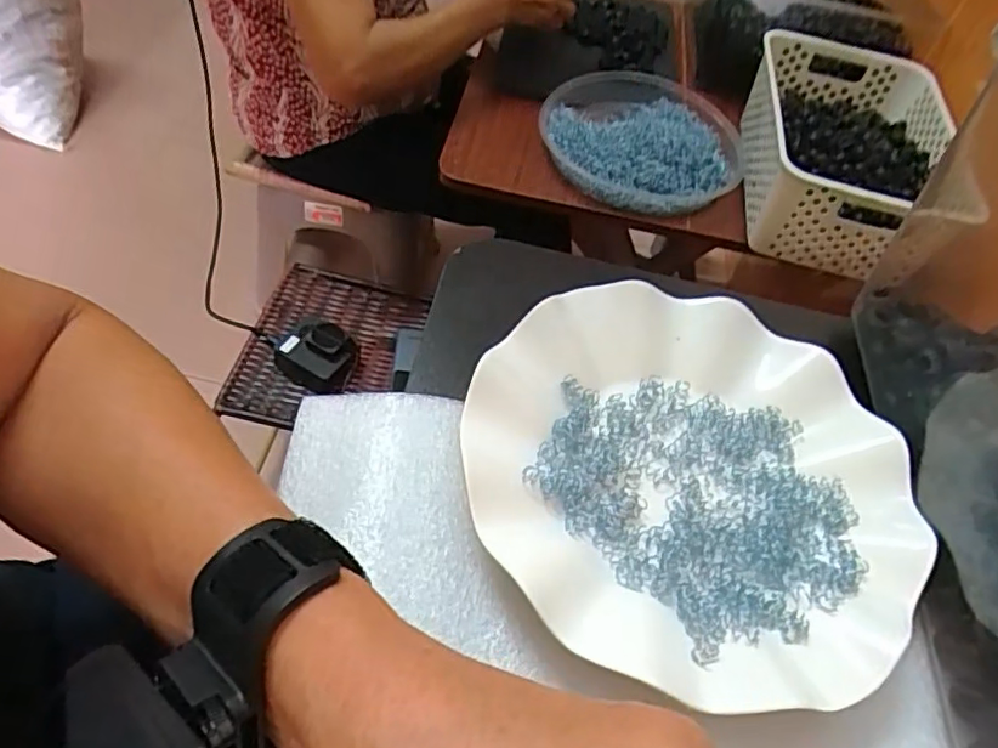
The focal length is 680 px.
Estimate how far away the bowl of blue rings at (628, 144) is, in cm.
79.8
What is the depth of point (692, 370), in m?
0.266
